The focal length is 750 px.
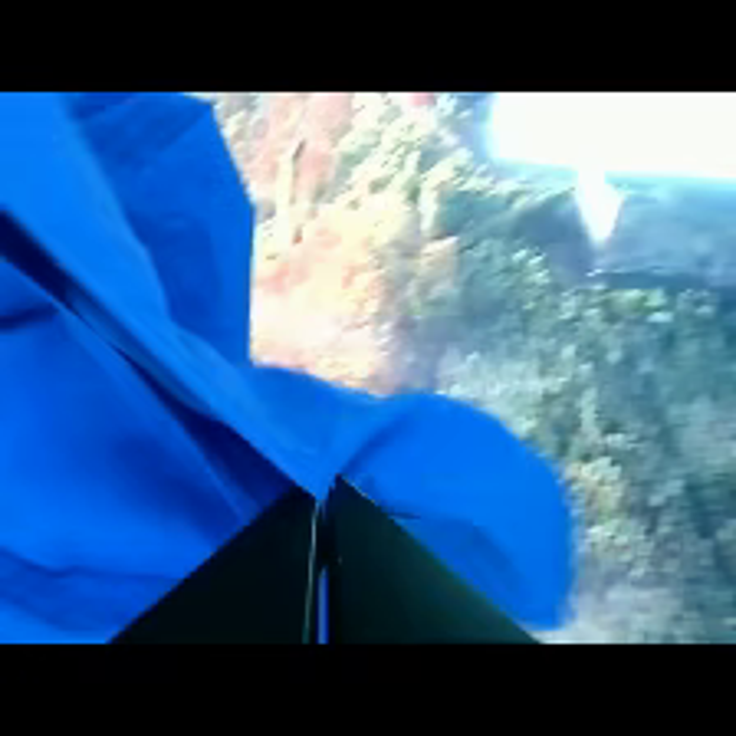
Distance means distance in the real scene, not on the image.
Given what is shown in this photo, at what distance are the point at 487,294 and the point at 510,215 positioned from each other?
0.137 feet

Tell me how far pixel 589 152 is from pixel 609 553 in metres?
0.199

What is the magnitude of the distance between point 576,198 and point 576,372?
0.286 feet

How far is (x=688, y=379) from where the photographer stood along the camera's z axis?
1.198 ft

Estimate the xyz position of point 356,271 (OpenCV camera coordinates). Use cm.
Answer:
(2.0, -7.4, 40.6)

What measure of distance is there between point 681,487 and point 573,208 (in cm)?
14.7

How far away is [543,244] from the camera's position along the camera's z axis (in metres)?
0.383

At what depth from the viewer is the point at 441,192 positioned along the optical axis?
0.396m

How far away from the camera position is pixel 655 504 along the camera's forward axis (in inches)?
14.45

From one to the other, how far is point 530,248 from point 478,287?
3.2cm

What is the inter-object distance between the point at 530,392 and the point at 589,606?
109 mm

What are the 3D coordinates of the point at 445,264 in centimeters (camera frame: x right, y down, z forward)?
(6.6, -7.5, 39.5)

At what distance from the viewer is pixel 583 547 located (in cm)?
37.4

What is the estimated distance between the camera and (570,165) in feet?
1.243

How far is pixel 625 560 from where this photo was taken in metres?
0.369

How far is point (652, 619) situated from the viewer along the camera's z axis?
1.197 ft

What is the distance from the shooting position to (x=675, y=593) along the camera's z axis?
36.3cm

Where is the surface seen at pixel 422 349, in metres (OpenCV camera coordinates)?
(0.054, -0.031, 0.396)
